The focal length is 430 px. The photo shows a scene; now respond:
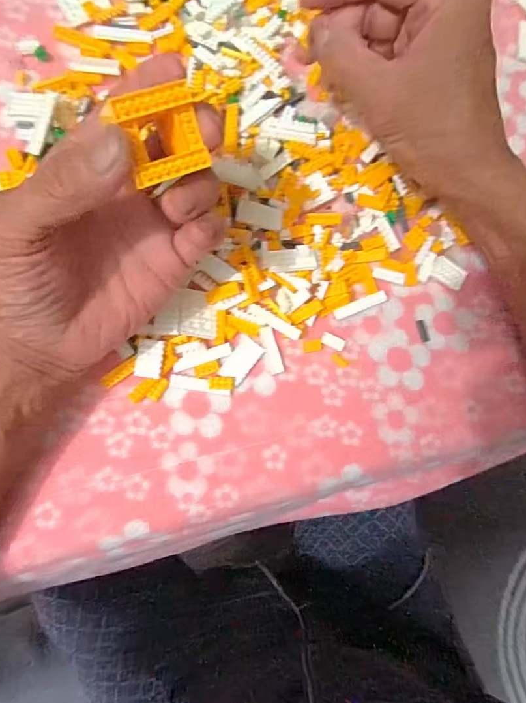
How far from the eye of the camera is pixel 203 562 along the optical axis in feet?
1.490

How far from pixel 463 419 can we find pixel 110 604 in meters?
0.388

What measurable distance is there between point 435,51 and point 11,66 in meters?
0.275

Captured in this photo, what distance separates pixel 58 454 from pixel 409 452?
23.2 centimetres

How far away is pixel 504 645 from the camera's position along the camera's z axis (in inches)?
22.58

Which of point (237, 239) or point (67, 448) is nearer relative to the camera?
point (67, 448)

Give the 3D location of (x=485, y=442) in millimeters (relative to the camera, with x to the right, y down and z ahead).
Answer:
(162, 68, 321)

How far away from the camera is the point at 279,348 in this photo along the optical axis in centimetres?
29.1

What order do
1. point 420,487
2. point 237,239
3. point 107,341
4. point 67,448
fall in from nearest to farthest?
point 107,341
point 67,448
point 237,239
point 420,487

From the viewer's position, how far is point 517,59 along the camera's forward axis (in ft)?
1.191

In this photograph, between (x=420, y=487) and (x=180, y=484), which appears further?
(x=420, y=487)

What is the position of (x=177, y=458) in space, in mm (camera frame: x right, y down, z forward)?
(-55, 69, 272)

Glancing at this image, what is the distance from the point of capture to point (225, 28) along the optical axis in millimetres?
324

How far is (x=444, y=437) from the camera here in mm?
308

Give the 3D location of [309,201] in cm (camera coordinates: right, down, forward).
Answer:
(3.2, -10.5, 30.9)

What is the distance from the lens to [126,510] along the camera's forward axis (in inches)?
10.35

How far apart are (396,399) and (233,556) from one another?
272 mm

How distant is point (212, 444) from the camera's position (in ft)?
0.908

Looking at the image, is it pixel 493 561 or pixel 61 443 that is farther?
pixel 493 561

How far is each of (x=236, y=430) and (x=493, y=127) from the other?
0.226 metres

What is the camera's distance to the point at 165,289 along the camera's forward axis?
0.770ft

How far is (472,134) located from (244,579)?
43.6cm

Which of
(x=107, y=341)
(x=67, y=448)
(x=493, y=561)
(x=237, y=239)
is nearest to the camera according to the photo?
(x=107, y=341)
